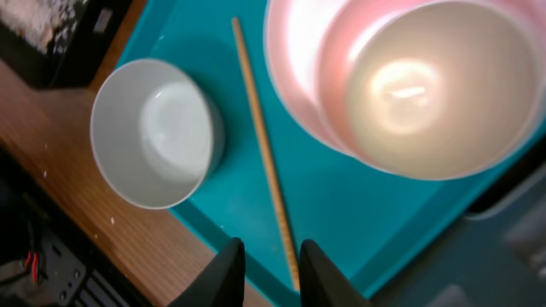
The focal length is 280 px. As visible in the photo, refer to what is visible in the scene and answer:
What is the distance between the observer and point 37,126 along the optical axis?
1.074 feet

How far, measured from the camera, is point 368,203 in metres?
0.221

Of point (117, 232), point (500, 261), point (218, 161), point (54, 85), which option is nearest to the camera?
point (500, 261)

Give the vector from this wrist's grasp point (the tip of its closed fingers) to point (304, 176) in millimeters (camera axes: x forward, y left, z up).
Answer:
(140, -28, 14)

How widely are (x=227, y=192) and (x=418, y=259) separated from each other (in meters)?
0.166

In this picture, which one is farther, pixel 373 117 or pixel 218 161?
pixel 218 161

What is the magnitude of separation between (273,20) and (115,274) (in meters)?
0.319

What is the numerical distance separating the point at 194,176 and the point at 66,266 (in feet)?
0.618

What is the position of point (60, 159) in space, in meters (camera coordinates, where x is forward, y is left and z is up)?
(0.322, 0.247, -0.008)

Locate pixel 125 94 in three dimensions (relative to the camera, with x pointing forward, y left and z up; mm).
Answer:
(242, 127, 51)

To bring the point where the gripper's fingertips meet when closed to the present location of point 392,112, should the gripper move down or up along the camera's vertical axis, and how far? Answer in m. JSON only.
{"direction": "up", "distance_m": 0.063}

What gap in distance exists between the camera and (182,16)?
0.831ft

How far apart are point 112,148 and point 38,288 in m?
0.218

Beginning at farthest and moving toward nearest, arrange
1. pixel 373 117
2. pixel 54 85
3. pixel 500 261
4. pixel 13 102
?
pixel 13 102 > pixel 54 85 > pixel 373 117 > pixel 500 261

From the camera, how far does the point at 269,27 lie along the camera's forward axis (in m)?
0.205

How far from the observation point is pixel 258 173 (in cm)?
24.7

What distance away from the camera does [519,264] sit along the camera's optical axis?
14.2 cm

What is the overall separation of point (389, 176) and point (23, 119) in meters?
0.415

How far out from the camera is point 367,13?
7.26 inches

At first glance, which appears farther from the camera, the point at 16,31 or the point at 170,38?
the point at 16,31

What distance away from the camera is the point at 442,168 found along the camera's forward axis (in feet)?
0.554

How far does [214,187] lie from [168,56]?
13.2cm

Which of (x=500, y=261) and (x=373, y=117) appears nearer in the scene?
(x=500, y=261)

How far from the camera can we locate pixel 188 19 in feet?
0.824

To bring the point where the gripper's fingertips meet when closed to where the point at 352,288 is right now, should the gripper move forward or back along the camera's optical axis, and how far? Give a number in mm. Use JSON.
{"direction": "back", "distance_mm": 33}

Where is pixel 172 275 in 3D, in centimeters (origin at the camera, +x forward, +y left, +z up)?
(29.2, 10.4, -13.0)

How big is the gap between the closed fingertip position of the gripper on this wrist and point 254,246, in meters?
0.172
